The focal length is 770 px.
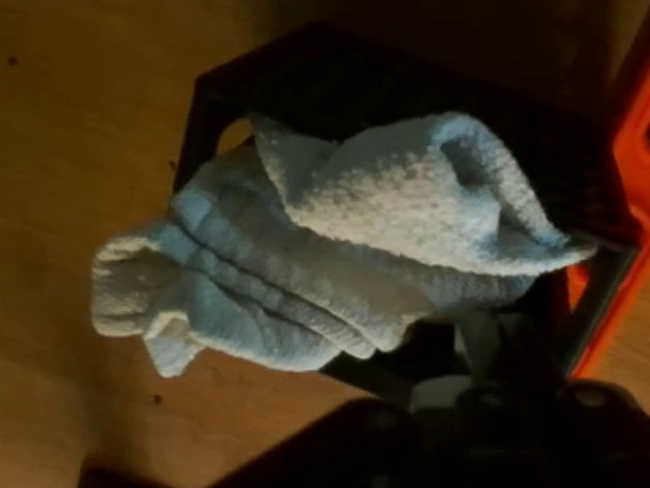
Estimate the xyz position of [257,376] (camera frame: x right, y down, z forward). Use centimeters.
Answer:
(-3.6, 7.3, 42.4)

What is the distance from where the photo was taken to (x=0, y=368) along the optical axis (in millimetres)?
474

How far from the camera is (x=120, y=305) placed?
9.19 inches

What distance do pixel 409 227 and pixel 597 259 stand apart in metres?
0.065

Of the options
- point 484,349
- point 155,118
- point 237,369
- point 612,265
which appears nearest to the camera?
point 484,349

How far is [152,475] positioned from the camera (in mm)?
473

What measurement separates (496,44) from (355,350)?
6.33 inches

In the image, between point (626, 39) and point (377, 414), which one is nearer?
point (377, 414)

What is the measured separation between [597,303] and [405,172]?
0.269 feet

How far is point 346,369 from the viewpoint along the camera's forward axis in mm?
242

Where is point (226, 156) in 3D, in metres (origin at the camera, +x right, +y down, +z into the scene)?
(-0.031, -0.027, 0.244)

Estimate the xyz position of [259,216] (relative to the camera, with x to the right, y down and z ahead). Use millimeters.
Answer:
(-20, -8, 236)

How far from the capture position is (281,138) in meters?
0.216

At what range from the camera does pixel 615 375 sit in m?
0.372

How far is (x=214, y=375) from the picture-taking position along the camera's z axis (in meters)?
0.432

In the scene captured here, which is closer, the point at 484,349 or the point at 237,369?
the point at 484,349

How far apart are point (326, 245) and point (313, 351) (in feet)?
0.104

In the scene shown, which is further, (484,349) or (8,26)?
(8,26)

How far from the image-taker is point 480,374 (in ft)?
0.452

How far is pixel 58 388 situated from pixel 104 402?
0.100 feet

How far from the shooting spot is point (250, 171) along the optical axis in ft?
0.794

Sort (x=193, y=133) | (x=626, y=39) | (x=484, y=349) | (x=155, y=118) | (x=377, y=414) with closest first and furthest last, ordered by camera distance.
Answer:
(x=377, y=414) < (x=484, y=349) < (x=193, y=133) < (x=626, y=39) < (x=155, y=118)

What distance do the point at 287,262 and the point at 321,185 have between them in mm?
46
